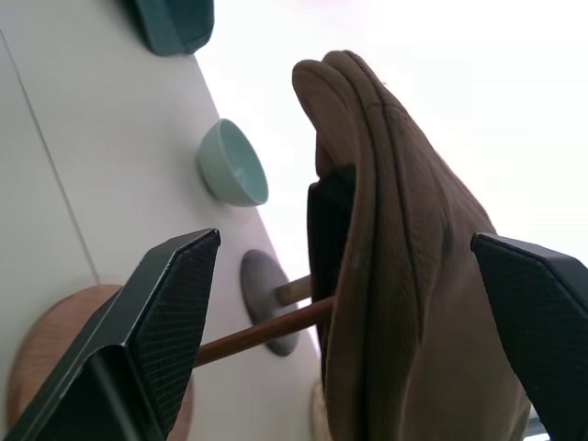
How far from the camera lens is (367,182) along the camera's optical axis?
104 millimetres

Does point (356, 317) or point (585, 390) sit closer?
point (585, 390)

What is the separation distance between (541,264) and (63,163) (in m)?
0.333

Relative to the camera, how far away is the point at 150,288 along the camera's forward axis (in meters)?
0.067

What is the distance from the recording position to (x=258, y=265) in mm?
547

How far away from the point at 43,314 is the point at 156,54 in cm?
47.0

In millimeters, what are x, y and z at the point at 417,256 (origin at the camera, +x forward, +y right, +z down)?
(92, 33, 9)

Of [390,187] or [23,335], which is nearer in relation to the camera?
[390,187]

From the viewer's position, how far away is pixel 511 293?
85mm

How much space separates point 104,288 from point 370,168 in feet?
0.782

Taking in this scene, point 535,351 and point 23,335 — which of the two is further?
point 23,335

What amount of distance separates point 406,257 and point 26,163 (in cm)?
28.8

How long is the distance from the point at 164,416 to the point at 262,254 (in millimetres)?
514

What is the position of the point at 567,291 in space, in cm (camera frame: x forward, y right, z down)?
(6.7, 5.2, 1.4)

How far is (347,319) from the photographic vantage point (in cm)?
8.9

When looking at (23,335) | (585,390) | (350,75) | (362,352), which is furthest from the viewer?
(23,335)

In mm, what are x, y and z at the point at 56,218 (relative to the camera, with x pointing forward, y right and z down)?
(270, -175, -1)

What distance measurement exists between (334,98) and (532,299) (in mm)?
88

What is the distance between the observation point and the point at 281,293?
535mm

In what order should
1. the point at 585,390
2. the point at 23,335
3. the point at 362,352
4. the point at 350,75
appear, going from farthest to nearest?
the point at 23,335, the point at 350,75, the point at 362,352, the point at 585,390

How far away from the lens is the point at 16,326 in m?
0.209

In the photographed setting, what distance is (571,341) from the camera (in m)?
0.066

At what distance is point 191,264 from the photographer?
0.082 metres
